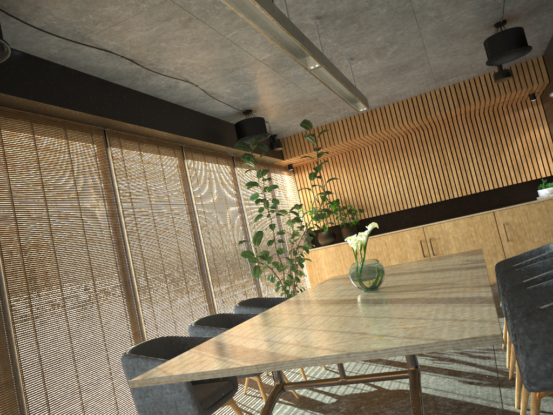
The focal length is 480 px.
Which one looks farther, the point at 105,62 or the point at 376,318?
the point at 105,62

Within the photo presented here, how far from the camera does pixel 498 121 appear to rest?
888cm

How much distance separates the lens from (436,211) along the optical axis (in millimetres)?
9491

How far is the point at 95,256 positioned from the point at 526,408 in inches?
146

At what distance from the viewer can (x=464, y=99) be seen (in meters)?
8.04

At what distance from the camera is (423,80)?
7484 millimetres

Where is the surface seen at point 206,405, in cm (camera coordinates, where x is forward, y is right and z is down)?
(334, -49, 138)

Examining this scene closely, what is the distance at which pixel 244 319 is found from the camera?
473 cm

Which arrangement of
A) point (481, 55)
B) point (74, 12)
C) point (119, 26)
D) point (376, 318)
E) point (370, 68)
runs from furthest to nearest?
point (481, 55) > point (370, 68) > point (119, 26) > point (74, 12) > point (376, 318)

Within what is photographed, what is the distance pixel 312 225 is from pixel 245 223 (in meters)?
2.90

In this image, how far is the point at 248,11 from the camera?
2.94 metres

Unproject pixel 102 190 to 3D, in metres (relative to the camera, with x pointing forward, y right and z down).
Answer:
(4.84, -1.75, -0.17)

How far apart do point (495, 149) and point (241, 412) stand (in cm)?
728

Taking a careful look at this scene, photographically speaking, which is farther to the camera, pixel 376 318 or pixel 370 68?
pixel 370 68

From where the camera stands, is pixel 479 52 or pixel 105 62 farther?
pixel 479 52

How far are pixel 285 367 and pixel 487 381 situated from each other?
8.33ft

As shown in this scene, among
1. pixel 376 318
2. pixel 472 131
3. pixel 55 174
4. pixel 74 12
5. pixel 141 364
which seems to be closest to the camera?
pixel 376 318

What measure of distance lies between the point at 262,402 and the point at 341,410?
3.18ft

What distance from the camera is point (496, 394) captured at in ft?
11.9

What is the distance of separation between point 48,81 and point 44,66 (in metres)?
0.14

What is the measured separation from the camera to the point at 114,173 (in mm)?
5064

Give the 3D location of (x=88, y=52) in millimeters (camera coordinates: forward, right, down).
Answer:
(4265, -1676, -1378)

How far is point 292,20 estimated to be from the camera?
4.53 metres
